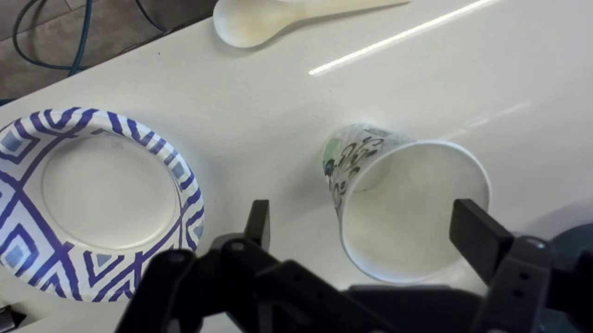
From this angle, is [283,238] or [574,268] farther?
[283,238]

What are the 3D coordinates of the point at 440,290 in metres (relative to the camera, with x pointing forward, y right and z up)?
(0.096, 0.040, -0.034)

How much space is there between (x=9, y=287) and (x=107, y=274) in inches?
3.67

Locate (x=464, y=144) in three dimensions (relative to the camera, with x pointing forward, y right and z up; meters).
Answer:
(0.308, 0.150, 0.023)

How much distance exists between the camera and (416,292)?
95mm

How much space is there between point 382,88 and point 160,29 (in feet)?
3.179

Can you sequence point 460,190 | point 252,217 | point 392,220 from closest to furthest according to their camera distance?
1. point 252,217
2. point 460,190
3. point 392,220

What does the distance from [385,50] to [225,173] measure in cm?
16.4

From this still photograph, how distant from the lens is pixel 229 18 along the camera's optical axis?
0.234 meters

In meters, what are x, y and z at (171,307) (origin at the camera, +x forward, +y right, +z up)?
(0.087, -0.033, -0.036)

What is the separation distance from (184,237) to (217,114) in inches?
3.90

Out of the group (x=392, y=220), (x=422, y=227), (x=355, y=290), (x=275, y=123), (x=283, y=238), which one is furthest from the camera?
(x=283, y=238)

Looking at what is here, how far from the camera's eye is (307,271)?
0.095m

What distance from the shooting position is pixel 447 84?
0.286m

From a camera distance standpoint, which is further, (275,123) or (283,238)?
(283,238)

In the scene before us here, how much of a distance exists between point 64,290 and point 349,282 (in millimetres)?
245

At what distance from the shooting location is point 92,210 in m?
0.275

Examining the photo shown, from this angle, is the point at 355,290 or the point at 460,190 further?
the point at 460,190

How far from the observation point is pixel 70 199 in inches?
10.63

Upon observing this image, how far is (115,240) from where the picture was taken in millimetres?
287

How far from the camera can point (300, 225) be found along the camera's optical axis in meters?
0.311

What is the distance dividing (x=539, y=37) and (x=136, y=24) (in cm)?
105.8

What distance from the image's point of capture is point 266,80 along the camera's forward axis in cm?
26.3
